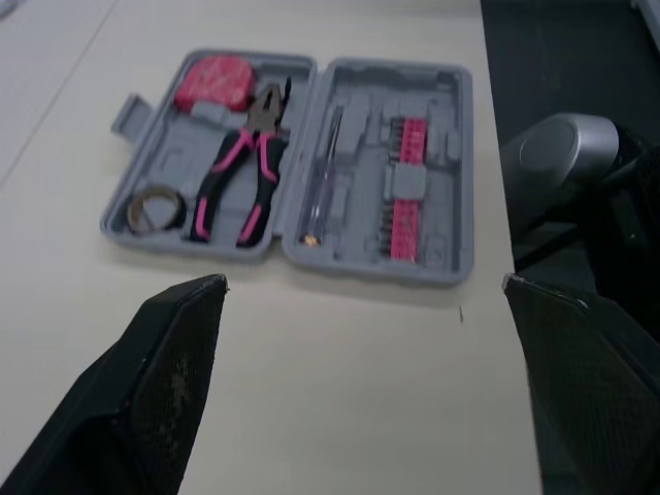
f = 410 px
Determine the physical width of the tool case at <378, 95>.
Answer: 25.1 cm
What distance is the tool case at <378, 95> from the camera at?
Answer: 34.2 cm
